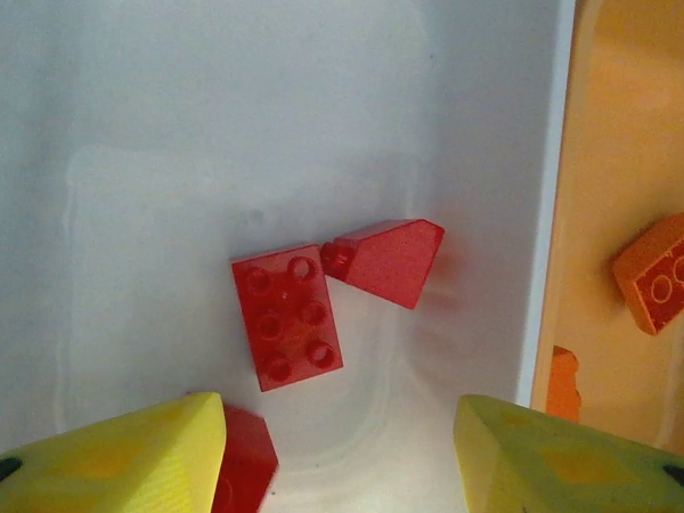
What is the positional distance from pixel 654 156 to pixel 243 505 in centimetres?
24.7

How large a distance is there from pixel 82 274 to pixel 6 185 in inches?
1.52

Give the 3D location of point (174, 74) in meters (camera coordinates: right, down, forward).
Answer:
(-0.061, -0.066, 0.159)

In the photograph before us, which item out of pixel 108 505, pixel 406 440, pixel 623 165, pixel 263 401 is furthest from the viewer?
pixel 623 165

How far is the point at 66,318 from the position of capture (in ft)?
0.512

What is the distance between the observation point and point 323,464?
190mm

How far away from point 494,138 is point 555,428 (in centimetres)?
10.8

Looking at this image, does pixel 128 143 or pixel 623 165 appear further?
pixel 623 165

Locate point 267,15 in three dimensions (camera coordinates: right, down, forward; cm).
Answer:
(-2.8, -9.1, 16.5)

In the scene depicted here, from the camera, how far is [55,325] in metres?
0.155

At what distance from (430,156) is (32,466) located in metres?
0.170

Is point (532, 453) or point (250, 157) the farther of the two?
point (250, 157)

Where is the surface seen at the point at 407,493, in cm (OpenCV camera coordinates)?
(3.0, 10.9, 20.4)

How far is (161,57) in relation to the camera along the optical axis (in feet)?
0.513

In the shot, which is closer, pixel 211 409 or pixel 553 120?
pixel 211 409

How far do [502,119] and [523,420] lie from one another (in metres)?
0.108

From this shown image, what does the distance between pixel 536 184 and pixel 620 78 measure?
129 millimetres

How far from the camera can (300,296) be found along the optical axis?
15.9 cm

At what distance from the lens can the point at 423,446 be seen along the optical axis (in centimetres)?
20.2

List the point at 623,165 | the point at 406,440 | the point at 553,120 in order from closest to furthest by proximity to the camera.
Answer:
the point at 553,120, the point at 406,440, the point at 623,165

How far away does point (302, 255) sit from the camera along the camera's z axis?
158 millimetres

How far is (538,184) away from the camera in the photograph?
136 mm

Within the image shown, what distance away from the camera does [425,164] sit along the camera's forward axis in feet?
0.632
